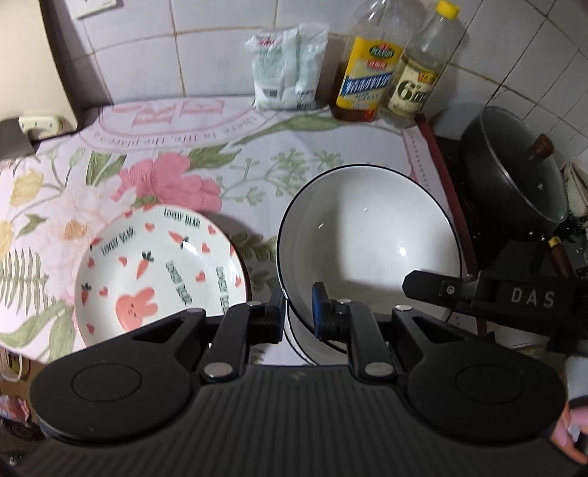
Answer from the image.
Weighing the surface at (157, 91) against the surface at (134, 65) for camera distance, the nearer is the surface at (134, 65).
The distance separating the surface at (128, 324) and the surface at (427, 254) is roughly 0.297 m.
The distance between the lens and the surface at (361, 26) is 0.294 m.
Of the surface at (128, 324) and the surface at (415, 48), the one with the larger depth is the surface at (415, 48).
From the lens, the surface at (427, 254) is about 0.175 m away.
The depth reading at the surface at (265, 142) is 0.395 m.
